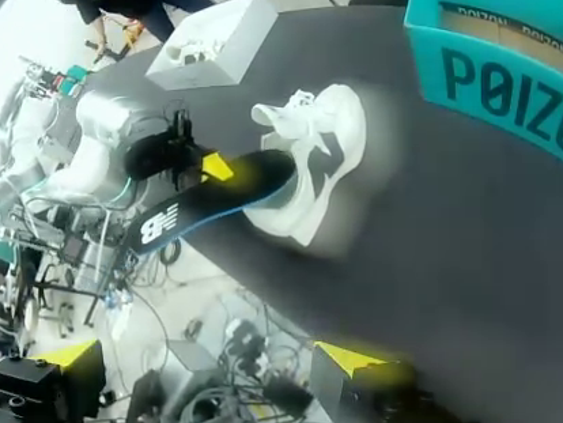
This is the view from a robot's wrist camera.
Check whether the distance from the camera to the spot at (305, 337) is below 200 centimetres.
Yes

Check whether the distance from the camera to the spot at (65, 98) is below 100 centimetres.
No

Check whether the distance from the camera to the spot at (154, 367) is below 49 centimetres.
No

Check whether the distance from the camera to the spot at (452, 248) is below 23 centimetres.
No

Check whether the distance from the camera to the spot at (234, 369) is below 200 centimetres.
Yes

